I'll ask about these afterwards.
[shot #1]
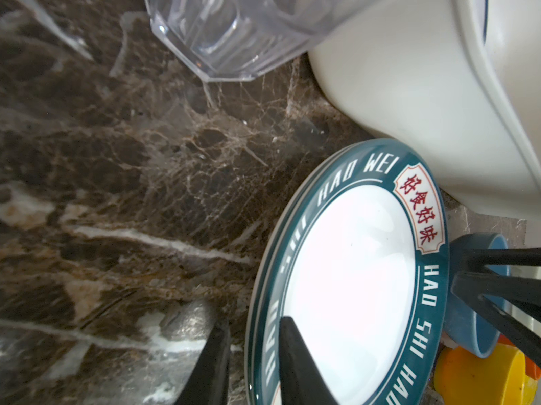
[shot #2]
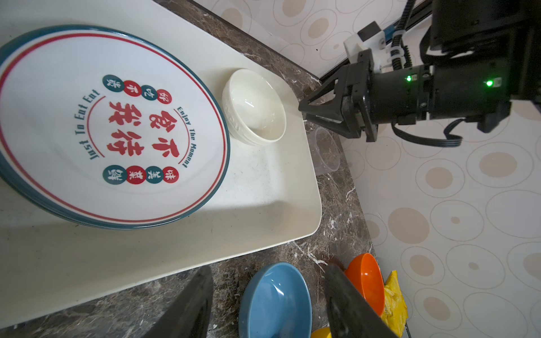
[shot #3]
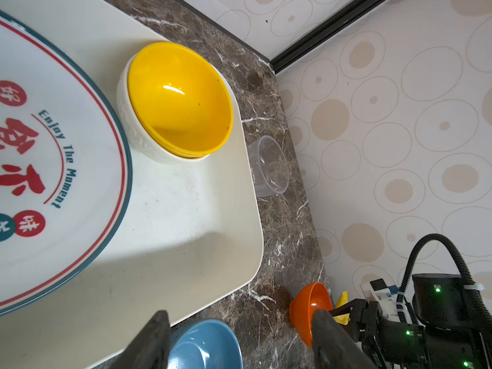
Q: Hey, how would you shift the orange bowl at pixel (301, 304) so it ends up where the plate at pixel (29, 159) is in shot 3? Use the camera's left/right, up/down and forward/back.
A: 10.8 inches left, 8.4 inches up, 9.4 inches back
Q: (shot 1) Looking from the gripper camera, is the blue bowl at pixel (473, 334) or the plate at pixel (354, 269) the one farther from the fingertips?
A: the blue bowl
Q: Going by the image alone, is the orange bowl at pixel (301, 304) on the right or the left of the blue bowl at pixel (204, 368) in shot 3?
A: right
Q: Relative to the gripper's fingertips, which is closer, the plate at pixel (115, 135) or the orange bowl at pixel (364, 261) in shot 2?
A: the plate
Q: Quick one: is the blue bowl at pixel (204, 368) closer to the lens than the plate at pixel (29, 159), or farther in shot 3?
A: farther
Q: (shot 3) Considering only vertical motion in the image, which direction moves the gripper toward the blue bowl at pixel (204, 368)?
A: down
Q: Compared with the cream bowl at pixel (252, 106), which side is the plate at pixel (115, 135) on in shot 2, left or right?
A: left
